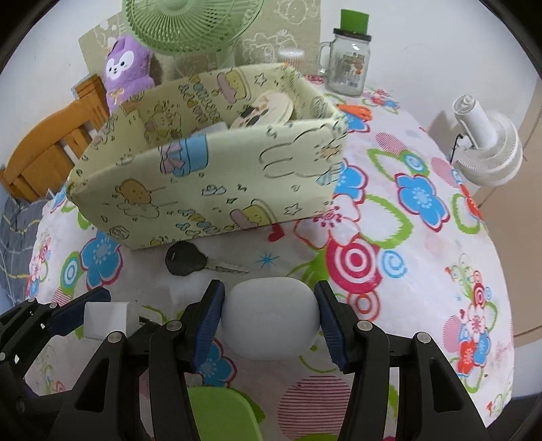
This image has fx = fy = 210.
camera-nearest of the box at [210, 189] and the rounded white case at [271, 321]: The rounded white case
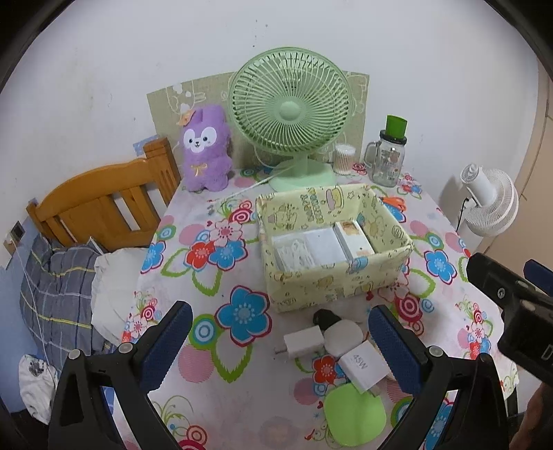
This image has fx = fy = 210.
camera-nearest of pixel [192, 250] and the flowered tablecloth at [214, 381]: The flowered tablecloth at [214, 381]
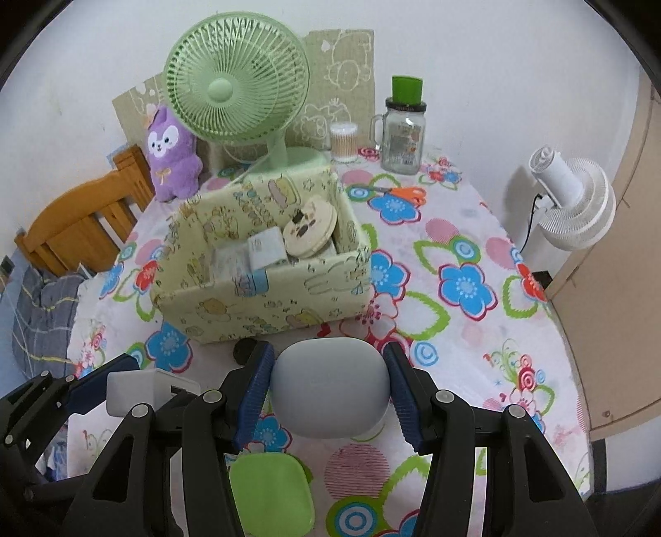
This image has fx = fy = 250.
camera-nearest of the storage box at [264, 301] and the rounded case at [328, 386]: The rounded case
